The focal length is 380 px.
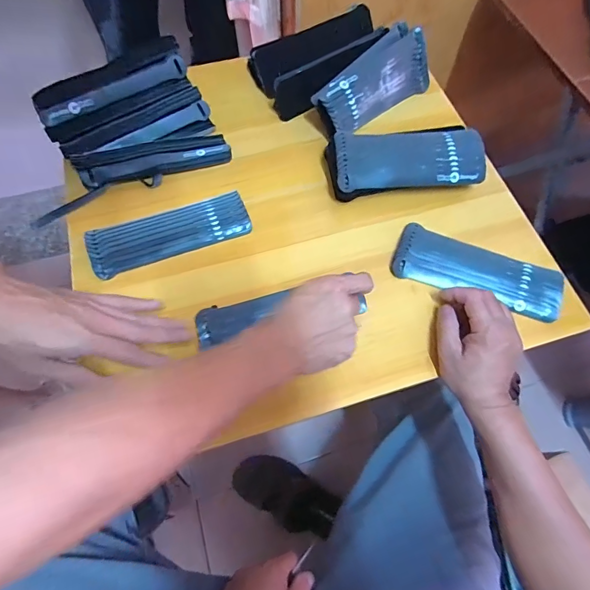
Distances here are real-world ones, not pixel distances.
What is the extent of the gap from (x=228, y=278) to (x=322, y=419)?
46.1cm

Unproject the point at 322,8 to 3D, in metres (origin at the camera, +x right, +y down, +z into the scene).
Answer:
(0.047, -0.498, 0.669)

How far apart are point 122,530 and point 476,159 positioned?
0.633 meters

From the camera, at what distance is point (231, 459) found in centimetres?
82.0

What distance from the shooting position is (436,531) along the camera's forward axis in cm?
47.4

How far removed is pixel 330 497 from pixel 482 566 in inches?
14.87

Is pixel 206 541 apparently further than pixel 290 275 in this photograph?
Yes

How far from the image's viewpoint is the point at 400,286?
0.487 meters

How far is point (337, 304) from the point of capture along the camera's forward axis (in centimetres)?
36.5

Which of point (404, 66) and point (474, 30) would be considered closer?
point (404, 66)

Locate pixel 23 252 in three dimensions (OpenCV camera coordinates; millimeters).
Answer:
(-744, -117, 1054)

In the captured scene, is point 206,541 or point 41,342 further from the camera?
point 206,541

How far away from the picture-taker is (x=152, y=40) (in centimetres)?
80.6

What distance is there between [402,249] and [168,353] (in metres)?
0.311

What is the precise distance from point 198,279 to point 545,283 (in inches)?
17.07

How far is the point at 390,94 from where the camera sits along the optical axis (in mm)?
585

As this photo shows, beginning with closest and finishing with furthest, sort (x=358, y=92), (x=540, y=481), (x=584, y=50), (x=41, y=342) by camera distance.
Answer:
(x=41, y=342) → (x=540, y=481) → (x=358, y=92) → (x=584, y=50)

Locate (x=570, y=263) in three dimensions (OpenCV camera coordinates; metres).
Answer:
(0.534, -0.061, 0.744)

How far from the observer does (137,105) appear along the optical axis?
52.5 cm

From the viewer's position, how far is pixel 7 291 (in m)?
0.326

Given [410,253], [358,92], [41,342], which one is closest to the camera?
[41,342]

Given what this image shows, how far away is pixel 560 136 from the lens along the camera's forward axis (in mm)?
717

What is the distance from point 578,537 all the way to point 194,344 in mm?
413
